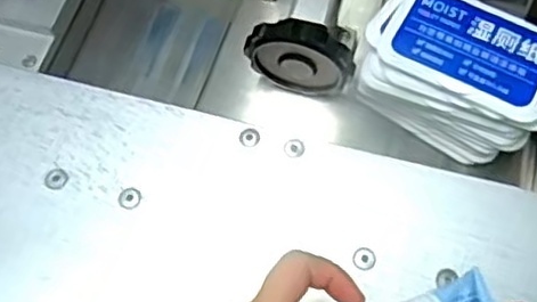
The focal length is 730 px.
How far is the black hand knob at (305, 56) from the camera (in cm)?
50.4
